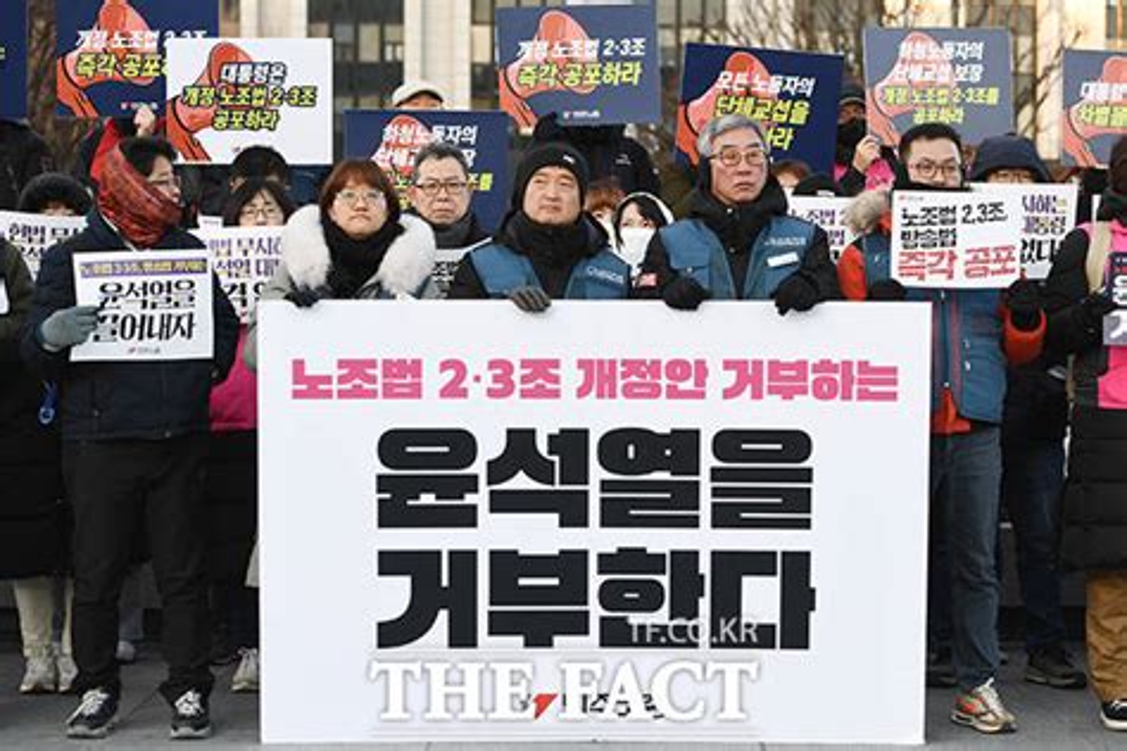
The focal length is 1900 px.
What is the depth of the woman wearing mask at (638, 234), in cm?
874.2
